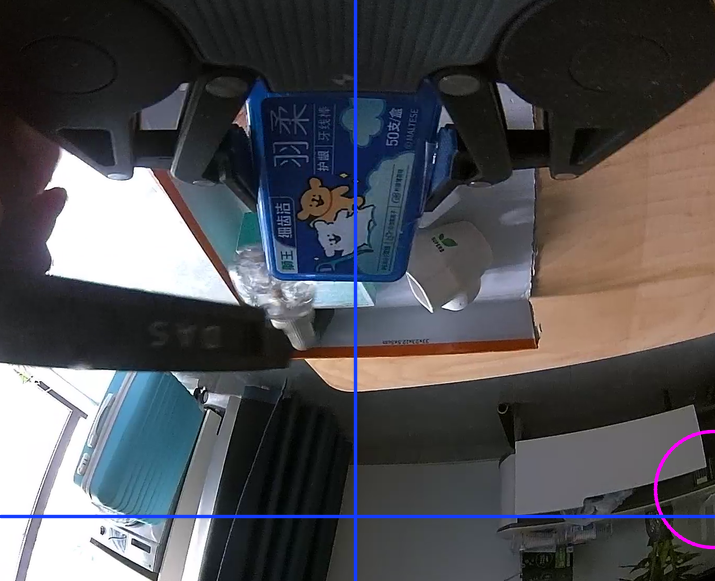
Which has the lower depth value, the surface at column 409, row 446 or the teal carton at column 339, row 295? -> the teal carton at column 339, row 295
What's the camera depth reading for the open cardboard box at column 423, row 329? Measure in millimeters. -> 314 mm
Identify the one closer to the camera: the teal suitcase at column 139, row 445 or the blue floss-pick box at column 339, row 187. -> the blue floss-pick box
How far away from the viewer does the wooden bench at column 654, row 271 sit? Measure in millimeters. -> 261 mm
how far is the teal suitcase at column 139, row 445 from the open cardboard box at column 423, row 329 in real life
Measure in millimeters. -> 1178 mm
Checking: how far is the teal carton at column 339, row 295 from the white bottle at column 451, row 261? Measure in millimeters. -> 80 mm
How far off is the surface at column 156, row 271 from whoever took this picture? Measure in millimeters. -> 981 mm
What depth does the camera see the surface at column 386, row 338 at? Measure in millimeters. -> 320 mm
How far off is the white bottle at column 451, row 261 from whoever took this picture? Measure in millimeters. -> 241 mm
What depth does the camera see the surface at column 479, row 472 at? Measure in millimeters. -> 1390 mm
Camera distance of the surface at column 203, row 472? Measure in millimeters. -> 1414 mm
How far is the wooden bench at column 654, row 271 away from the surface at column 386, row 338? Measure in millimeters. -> 239 mm
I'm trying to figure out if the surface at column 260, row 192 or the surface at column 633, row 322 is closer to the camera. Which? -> the surface at column 260, row 192
